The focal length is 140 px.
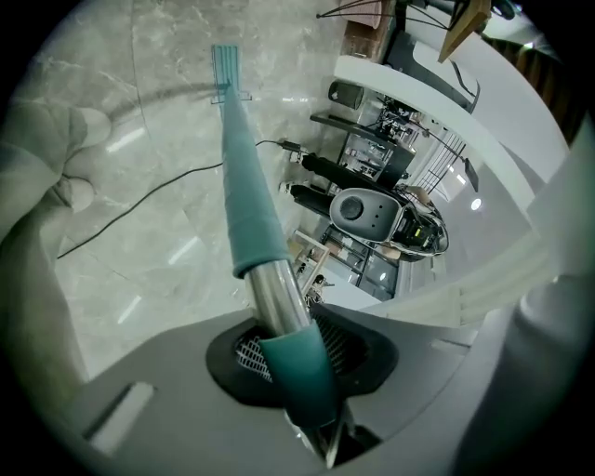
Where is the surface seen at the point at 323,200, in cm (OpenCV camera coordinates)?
(20.8, -31.7, 119.4)

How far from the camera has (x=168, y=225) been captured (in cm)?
48.7

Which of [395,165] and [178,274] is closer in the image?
[178,274]

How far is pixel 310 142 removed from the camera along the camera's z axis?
1249 mm

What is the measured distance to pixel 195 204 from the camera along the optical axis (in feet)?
1.885

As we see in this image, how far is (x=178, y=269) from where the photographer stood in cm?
63.7

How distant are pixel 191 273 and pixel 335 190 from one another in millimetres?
1521

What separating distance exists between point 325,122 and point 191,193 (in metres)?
1.090

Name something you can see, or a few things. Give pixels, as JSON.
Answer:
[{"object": "teal sleeve", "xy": [248, 201]}]

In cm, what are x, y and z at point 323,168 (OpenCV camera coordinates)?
(19.1, -54.5, 105.2)

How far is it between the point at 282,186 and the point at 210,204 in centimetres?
75.5

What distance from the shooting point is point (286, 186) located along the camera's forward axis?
1.301m

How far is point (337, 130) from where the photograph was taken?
52.91 inches

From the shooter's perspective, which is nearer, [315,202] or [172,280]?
[172,280]

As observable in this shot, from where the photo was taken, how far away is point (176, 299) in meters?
0.700

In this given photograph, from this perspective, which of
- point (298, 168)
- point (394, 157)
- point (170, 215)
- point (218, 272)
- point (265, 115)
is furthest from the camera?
point (298, 168)

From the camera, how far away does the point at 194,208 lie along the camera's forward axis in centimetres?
58.1

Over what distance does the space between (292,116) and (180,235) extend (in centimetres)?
101.4
